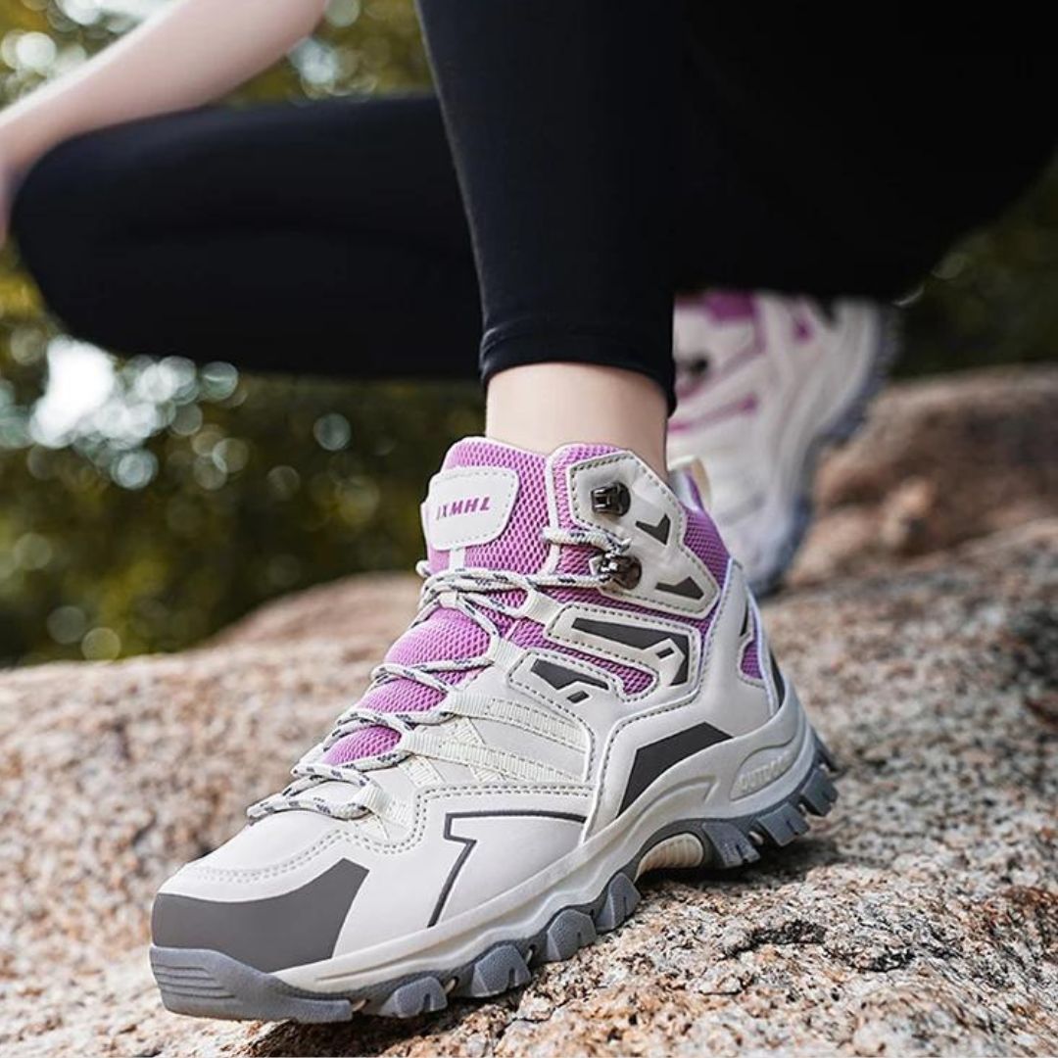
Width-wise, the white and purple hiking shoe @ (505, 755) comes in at 0.117m.
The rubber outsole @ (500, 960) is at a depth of 0.636m.
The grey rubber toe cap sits 0.623m from the camera.
